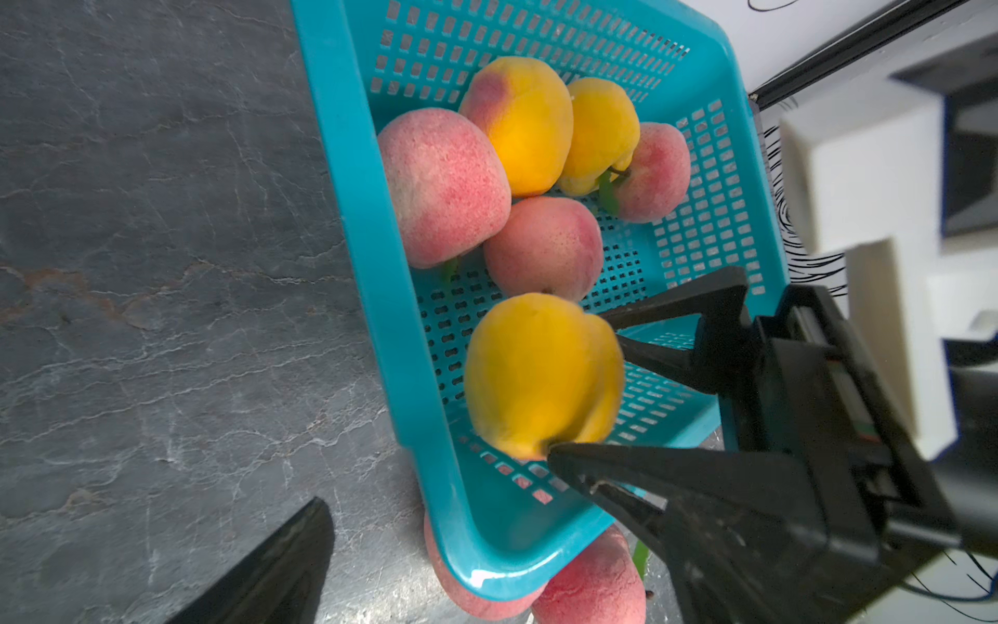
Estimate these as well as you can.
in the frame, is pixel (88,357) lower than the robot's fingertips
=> No.
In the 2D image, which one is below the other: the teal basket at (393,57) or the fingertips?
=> The fingertips.
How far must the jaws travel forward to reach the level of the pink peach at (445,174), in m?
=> 0.104 m.
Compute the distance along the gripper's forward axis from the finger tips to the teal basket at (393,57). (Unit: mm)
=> 175 mm.
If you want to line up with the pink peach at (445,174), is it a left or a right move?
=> Left.
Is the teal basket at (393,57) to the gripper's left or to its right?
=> Left.
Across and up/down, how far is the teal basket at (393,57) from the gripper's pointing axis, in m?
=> Left: 0.058 m; up: 0.121 m.
